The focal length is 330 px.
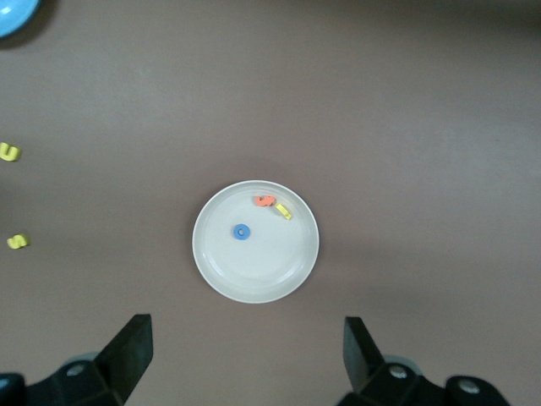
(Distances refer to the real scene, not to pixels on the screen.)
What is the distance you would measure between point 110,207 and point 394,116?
478 mm

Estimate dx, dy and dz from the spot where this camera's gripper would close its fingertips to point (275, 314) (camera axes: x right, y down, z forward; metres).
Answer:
(0.017, 0.128, 0.394)

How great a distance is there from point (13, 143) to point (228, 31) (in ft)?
1.228

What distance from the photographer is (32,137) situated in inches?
19.72

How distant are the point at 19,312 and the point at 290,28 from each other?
2.081 ft

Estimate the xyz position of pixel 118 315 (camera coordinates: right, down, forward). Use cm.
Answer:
(-25.8, 18.6, 54.5)

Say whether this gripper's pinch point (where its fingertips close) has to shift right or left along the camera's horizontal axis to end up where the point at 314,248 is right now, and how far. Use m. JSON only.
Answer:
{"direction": "right", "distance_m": 0.077}

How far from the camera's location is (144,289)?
541 millimetres

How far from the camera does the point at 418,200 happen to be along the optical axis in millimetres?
543

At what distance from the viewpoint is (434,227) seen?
55.1cm

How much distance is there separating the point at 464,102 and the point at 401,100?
0.105m

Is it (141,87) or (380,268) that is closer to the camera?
(141,87)

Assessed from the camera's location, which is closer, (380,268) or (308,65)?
(308,65)

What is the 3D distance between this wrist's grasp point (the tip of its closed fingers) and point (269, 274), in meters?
0.382

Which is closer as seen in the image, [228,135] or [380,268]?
[228,135]

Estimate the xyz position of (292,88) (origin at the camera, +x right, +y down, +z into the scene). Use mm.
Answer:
(32, -181, 510)

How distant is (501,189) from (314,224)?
1.075 feet

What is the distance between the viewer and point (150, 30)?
489 millimetres

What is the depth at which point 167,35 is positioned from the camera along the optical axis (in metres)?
0.491

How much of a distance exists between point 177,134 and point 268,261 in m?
0.249

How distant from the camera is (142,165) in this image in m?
0.514

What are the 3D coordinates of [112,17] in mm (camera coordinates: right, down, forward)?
(-239, -280, 485)

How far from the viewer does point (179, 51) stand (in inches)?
19.47

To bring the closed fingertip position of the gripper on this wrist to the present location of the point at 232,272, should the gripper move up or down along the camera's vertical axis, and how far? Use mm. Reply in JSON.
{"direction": "down", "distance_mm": 53}

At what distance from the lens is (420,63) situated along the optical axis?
20.25 inches
